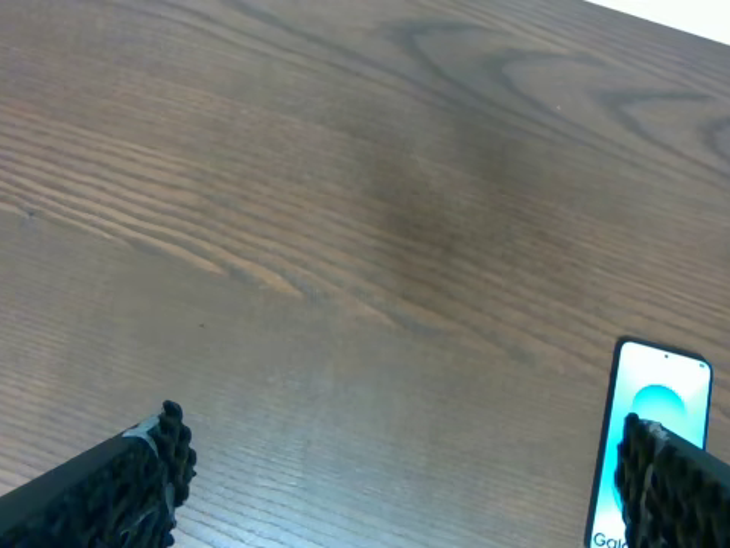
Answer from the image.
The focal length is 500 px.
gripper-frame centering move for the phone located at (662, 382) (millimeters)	right by 192, down by 165
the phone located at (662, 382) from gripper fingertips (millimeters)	341
